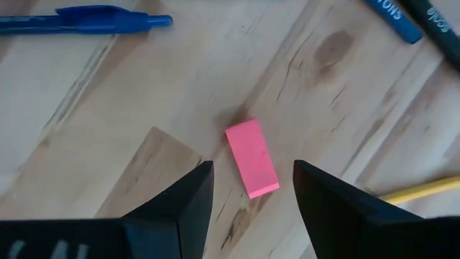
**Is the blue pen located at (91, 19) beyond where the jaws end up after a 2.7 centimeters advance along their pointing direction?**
Yes.

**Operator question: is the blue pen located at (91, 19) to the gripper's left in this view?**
Yes.

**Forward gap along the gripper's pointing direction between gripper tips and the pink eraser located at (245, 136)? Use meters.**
0.039 meters.

